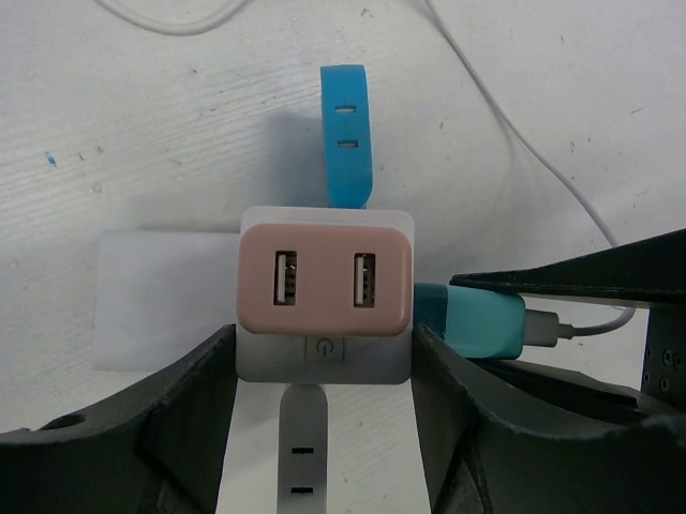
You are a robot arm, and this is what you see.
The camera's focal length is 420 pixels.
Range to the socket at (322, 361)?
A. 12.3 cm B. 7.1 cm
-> A. 12.3 cm
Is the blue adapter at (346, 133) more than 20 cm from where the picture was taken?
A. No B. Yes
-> A. No
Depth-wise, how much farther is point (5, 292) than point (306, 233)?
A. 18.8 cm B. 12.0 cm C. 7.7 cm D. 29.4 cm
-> C. 7.7 cm
